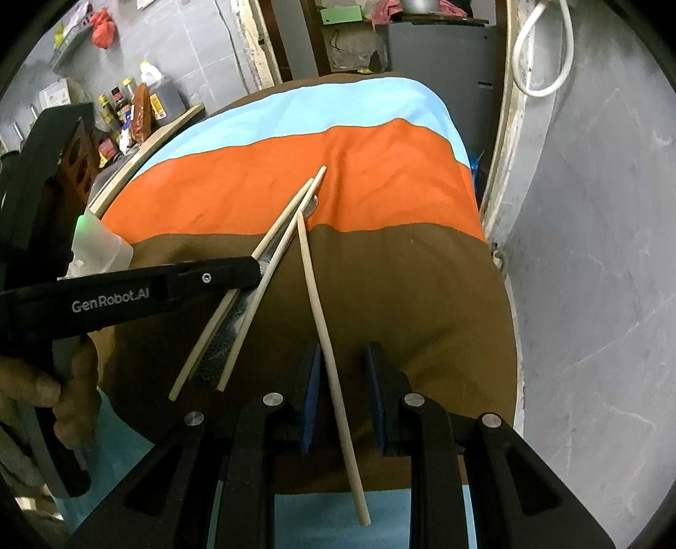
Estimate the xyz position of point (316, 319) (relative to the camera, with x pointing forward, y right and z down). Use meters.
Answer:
(0.137, -0.012, 0.018)

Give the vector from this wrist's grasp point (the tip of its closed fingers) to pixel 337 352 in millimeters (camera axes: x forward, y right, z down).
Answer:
(1, -2, -2)

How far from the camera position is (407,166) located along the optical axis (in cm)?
20.7

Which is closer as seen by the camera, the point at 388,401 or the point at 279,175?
the point at 388,401

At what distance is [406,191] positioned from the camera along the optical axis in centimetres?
19.2

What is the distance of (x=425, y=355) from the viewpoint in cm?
12.3

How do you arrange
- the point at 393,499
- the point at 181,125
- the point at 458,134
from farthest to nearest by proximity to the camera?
the point at 181,125 → the point at 458,134 → the point at 393,499

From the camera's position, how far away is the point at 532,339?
70.5 cm

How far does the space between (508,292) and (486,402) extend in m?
0.988

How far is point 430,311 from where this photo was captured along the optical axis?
135 mm

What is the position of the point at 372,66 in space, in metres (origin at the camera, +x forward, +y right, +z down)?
(1.194, 0.202, -1.366)

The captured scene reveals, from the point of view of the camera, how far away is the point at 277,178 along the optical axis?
0.741 ft

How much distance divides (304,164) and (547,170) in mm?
790

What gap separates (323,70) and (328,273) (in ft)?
6.495

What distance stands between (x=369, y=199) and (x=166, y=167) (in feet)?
1.035

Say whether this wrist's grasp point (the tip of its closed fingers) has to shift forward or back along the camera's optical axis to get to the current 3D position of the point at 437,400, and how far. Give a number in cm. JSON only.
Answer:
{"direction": "back", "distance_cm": 1.8}

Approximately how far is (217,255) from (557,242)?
0.831 m

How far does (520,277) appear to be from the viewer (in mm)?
821

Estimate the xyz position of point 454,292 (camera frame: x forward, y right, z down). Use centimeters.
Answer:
(14.0, 6.6, 0.4)

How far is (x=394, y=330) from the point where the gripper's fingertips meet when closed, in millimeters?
30

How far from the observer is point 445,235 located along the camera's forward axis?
163 millimetres

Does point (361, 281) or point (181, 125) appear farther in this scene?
point (181, 125)

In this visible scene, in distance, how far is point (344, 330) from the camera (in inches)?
5.38

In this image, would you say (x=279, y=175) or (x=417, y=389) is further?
(x=279, y=175)

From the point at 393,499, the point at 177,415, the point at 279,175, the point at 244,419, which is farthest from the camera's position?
the point at 279,175

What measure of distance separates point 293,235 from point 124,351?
164mm

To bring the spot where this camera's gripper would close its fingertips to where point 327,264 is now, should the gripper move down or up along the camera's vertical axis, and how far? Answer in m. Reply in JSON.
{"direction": "up", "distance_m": 0.049}
